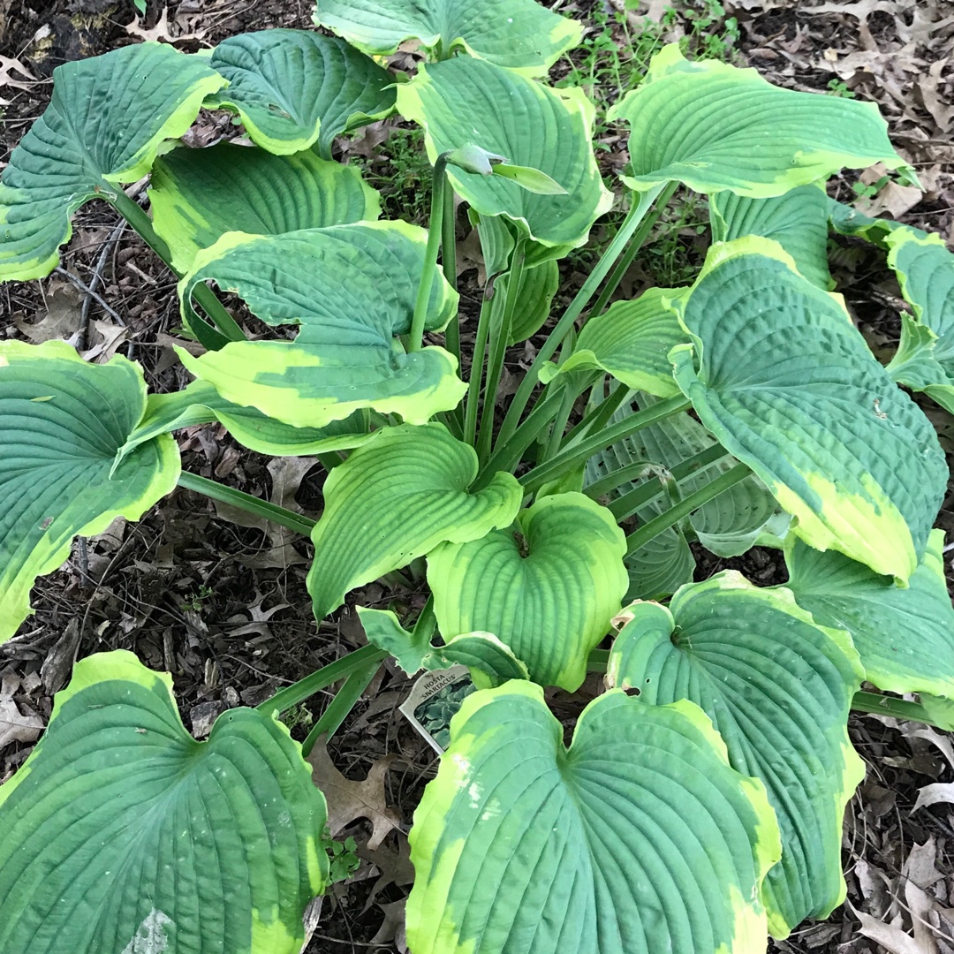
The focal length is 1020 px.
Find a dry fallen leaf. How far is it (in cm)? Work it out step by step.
Position in the image: (283, 498)
Edge pixels: (260, 569), (290, 457)
Size in pixels = sqrt((290 - 260)^2 + (569 - 457)^2) = 116 px
Actual size ≈ 11.2 cm
Depth = focal length * actual size / size in pixels = 1020 * 11.2 / 116 = 98.5 cm
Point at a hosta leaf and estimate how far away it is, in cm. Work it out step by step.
Position in the image: (762, 716)
Edge pixels: (696, 585), (843, 897)
Size in pixels = sqrt((843 - 696)^2 + (897 - 585)^2) = 345 px
Actual size ≈ 23.5 cm
Depth = focal length * actual size / size in pixels = 1020 * 23.5 / 345 = 69.5 cm
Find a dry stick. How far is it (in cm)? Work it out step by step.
Position in the image: (98, 283)
Edge pixels: (81, 346), (120, 218)
Size in pixels = sqrt((120 - 81)^2 + (346 - 218)^2) = 134 px
Actual size ≈ 14.7 cm
Depth = focal length * actual size / size in pixels = 1020 * 14.7 / 134 = 111.9 cm
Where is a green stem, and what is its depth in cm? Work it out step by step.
Position in the image: (575, 309)
Edge pixels: (497, 439), (661, 183)
Size in pixels = sqrt((661 - 497)^2 + (439 - 183)^2) = 304 px
Actual size ≈ 26.4 cm
Depth = focal length * actual size / size in pixels = 1020 * 26.4 / 304 = 88.6 cm
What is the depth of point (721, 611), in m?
0.728
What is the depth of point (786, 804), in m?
0.684
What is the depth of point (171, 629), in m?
0.955
